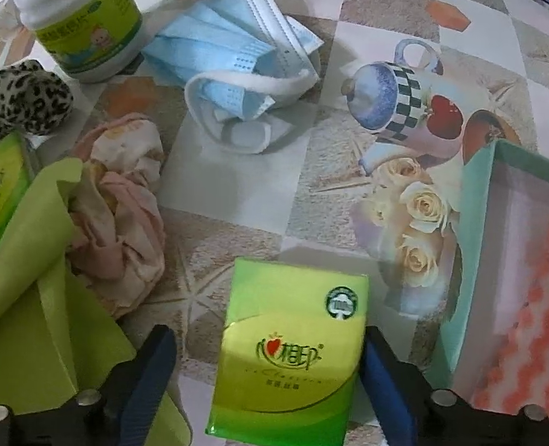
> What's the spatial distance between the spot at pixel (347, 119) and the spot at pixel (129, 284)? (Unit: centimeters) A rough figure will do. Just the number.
12
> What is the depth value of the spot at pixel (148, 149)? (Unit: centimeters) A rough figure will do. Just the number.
13
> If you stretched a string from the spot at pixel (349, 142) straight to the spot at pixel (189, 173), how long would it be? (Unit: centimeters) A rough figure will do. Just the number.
7
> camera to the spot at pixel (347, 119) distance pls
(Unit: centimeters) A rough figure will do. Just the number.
15
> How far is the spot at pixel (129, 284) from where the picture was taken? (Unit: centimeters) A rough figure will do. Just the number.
12
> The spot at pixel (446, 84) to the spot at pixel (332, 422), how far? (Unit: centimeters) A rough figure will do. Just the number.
17
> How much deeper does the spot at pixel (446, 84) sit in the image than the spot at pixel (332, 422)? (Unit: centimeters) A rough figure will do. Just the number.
6
